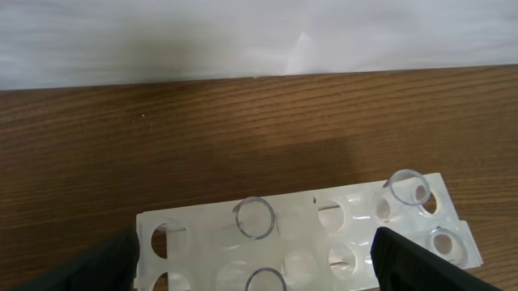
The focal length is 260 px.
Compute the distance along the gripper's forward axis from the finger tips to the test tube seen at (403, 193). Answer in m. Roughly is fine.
0.06 metres
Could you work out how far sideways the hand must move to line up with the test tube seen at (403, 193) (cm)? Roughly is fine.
right 8 centimetres
